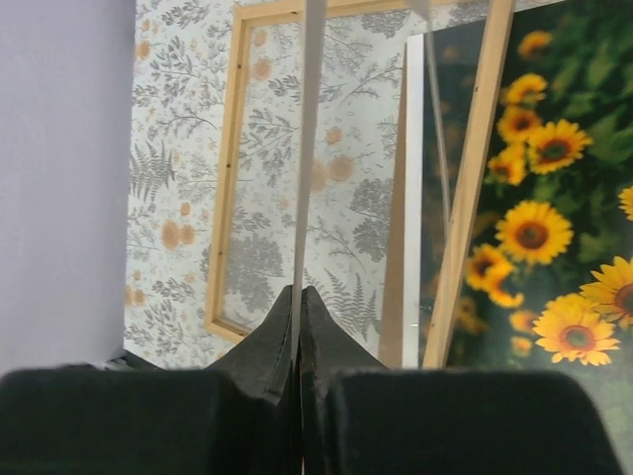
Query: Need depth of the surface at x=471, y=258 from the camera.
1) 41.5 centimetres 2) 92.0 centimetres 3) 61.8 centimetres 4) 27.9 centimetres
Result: 1
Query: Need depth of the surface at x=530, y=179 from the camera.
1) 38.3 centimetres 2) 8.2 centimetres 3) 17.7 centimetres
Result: 1
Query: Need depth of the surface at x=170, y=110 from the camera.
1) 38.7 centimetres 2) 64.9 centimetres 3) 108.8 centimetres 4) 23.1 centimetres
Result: 2
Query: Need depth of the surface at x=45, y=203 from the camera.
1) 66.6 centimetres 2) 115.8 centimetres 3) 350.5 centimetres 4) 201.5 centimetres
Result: 1
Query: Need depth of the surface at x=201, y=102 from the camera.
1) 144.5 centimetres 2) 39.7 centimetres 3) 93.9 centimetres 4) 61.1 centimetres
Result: 4
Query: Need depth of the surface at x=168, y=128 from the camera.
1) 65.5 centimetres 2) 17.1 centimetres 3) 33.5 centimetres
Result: 1
